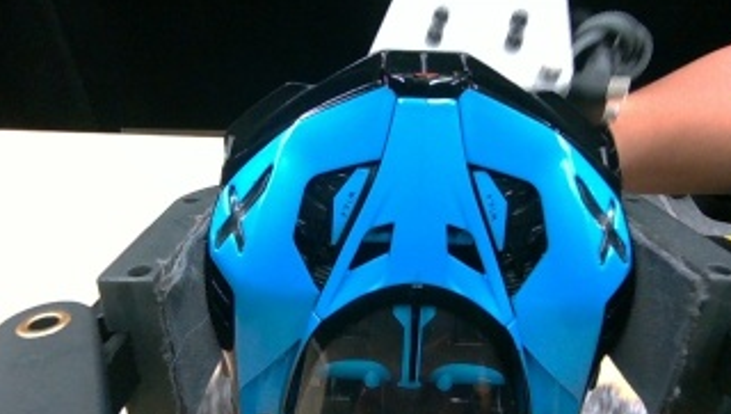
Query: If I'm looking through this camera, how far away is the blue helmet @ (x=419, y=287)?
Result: 7.4 cm
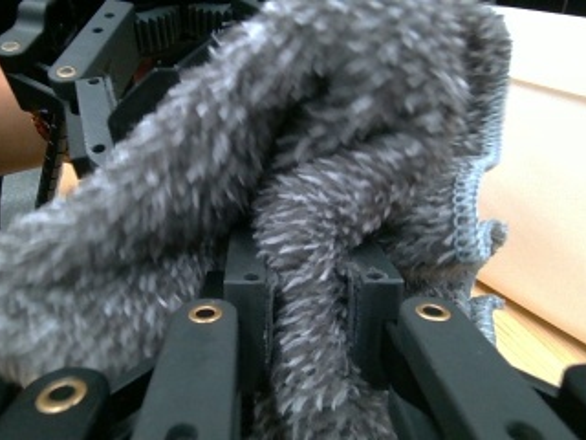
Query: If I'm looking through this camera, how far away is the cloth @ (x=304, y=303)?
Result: 7.8 cm
